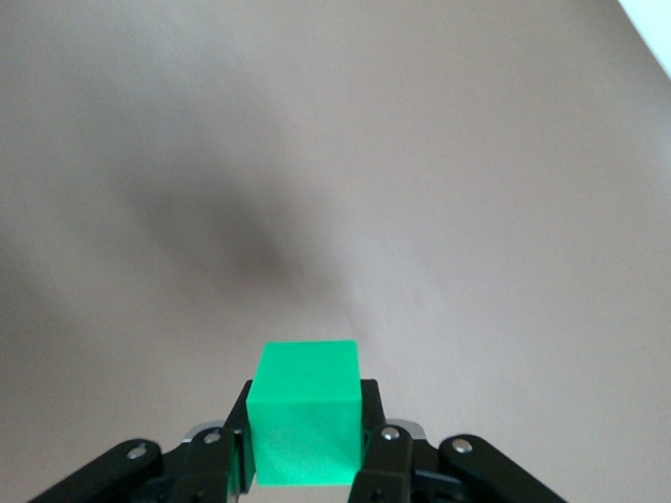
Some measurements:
Please give distance of pixel (512, 480) from pixel (380, 378). In centimetres, please.
=> 19.0 cm
Please give distance of pixel (328, 49) from pixel (550, 193). In centimetres, please.
=> 18.2 cm
Please give distance of pixel (253, 327) from pixel (171, 118). In centimetres, please.
=> 14.9 cm
Give me the depth of pixel (512, 480). In centimetres, please.
=> 9.4 cm
